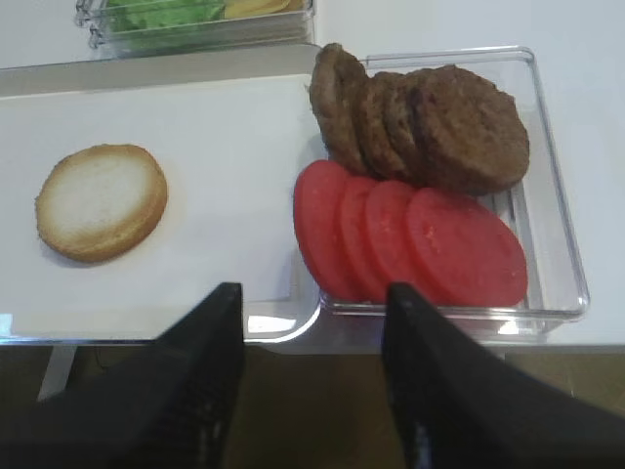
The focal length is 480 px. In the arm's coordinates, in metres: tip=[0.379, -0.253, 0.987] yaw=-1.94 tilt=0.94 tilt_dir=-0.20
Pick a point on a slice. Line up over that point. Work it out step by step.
Slice: pixel (472, 256)
Where the gripper would land: (382, 419)
Gap right in the picture ~ 0.060 m
Gap up in the picture ~ 0.082 m
Picture right, in the arm's axes = (cos(yaw), sin(yaw)) = (cos(-1.94), sin(-1.94)) = (-0.361, -0.933)
Picture up, in the arm's axes = (-sin(yaw), cos(yaw)) = (0.933, -0.361)
Move = gap right * picture right + gap up * picture up = 0.060 * (-0.361, -0.933) + 0.082 * (0.933, -0.361) = (0.055, -0.086) m
Target = tip + move = (0.379, -0.253) + (0.055, -0.086) = (0.434, -0.339) m
Length of the move = sqrt(0.055**2 + (-0.086)**2) = 0.102 m
Already lined up (within 0.02 m)? 0.102 >= 0.02, so no
